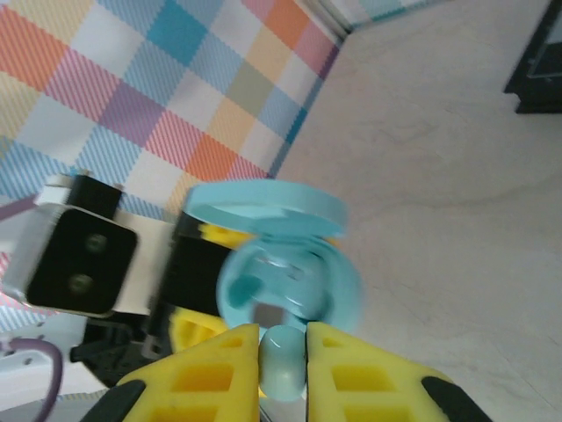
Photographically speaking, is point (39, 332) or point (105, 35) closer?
point (39, 332)

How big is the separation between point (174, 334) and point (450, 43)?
576mm

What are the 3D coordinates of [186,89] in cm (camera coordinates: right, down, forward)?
(-17.5, -23.8, 66.6)

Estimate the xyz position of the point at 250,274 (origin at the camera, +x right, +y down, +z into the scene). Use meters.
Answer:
(-0.010, 0.025, 0.136)

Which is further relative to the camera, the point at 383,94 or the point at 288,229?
the point at 383,94

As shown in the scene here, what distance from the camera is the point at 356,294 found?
0.111m

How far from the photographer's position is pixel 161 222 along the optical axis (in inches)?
7.64

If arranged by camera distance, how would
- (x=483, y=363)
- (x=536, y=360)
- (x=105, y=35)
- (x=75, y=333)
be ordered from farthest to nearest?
1. (x=105, y=35)
2. (x=483, y=363)
3. (x=536, y=360)
4. (x=75, y=333)

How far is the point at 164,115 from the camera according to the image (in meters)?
0.655

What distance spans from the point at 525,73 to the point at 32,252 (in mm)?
460

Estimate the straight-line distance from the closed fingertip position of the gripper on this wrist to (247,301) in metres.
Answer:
0.042

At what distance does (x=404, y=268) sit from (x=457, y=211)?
92 millimetres

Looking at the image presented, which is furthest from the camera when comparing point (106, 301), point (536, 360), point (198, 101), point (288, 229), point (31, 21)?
point (198, 101)

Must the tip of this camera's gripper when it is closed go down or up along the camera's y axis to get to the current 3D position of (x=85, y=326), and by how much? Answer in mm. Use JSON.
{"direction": "down", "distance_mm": 56}

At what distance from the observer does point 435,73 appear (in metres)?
0.519

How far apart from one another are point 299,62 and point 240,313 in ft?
2.490

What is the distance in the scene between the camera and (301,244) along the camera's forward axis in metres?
0.123

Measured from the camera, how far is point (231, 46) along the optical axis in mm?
696

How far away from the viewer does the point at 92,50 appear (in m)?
0.574

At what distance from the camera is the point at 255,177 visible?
782 millimetres

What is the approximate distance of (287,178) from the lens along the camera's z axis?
0.700m

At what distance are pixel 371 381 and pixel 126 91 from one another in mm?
664

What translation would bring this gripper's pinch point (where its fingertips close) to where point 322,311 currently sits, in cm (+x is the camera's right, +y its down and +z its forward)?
(1.3, -0.3, 1.8)

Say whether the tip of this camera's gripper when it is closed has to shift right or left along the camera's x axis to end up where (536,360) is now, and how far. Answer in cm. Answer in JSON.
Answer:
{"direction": "right", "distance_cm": 22.1}

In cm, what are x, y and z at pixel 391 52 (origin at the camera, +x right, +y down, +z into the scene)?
(20.8, -29.0, 62.3)

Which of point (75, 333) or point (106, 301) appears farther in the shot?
point (75, 333)

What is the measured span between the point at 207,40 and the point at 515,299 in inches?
25.64
